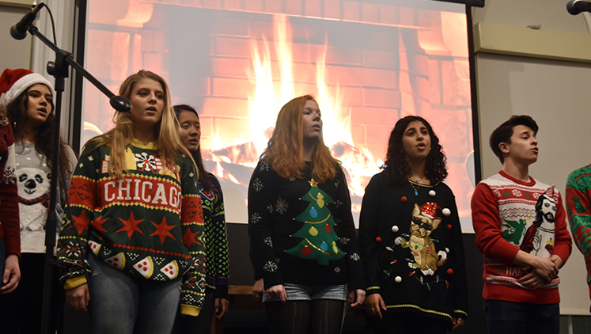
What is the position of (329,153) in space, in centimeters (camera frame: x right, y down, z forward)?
(15, -6, 221)

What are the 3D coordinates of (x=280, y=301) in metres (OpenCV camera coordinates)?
(-0.05, 0.49, 1.87)

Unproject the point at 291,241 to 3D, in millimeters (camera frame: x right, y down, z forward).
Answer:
(-15, 278, 1946)

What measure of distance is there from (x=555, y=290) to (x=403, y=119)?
0.98 metres

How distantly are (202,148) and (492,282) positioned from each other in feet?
6.05

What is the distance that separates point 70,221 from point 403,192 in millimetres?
1333

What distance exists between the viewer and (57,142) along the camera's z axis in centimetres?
148

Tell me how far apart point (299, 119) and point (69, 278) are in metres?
1.10

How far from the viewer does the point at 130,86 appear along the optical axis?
1.84 metres

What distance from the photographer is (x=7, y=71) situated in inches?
93.0

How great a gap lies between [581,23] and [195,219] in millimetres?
4106

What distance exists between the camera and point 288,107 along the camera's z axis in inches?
88.7

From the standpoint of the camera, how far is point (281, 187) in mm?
2045

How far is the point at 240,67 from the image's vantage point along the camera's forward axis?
11.3 feet

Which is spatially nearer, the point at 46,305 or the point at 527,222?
the point at 46,305

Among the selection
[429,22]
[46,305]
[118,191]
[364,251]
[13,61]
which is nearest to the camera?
[46,305]

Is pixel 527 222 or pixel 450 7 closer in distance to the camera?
pixel 527 222

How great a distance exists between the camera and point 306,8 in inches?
144

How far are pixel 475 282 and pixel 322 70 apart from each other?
5.88 feet

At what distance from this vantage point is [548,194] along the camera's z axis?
2.35 meters

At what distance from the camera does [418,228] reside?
7.02 feet

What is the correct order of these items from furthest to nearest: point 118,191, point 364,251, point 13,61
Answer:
point 13,61 → point 364,251 → point 118,191

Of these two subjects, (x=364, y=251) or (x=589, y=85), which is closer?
(x=364, y=251)
